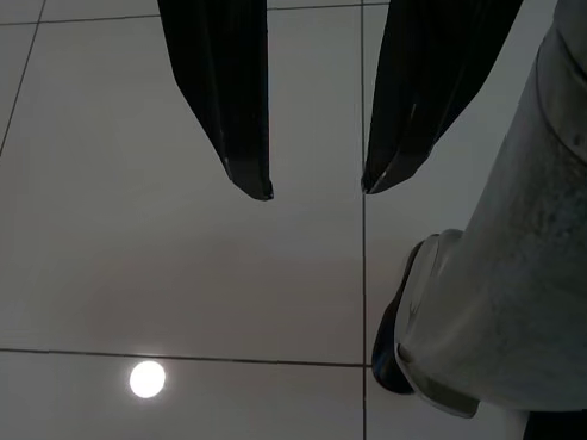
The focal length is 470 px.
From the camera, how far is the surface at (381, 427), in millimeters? It's roughly 551 millimeters from the lens.
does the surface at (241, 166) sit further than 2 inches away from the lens yes
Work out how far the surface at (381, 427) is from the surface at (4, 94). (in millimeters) roughly 778 millimeters
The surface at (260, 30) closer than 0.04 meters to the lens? no
